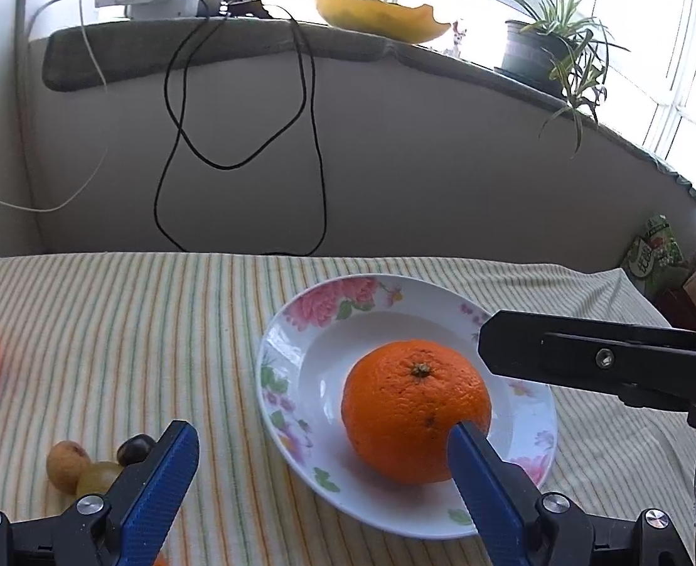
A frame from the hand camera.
depth check: the white flowered plate at (305,359) beyond the green grape at (98,477)? Yes.
depth check: the yellow dish at (381,18) beyond the large orange at (414,409)? Yes.
depth check: the potted plant at (551,49) beyond the spot at pixel (636,414)? Yes.
